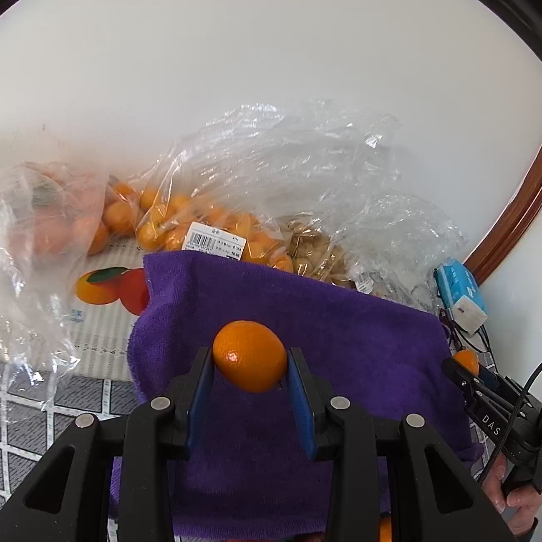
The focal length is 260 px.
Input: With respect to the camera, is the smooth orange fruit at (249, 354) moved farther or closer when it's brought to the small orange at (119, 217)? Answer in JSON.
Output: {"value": "farther"}
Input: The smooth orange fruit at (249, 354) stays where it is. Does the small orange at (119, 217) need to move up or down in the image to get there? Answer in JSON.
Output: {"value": "down"}
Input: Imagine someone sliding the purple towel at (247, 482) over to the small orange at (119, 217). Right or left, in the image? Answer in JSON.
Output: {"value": "left"}
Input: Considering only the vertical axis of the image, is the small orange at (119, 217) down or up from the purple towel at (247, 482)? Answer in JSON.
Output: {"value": "up"}
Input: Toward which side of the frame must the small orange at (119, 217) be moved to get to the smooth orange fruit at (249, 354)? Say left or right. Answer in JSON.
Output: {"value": "right"}
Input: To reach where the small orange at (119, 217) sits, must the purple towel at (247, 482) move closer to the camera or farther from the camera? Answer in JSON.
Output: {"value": "farther"}
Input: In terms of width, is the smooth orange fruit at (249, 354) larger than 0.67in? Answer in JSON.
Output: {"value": true}
